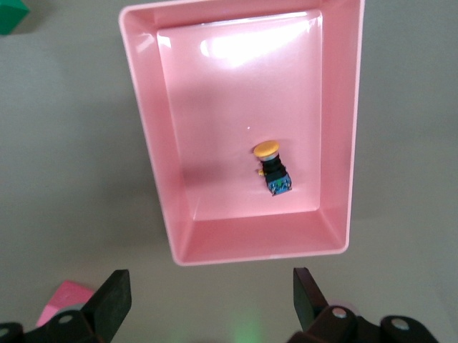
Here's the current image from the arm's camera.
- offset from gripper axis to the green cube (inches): 10.3 left / 9.2 up
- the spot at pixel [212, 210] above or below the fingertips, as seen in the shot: above
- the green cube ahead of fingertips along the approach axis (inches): 8.3
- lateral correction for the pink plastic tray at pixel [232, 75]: right
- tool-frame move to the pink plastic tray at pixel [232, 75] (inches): 0.6 right / 6.6 up / 9.5 forward
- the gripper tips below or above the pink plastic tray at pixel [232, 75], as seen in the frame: below
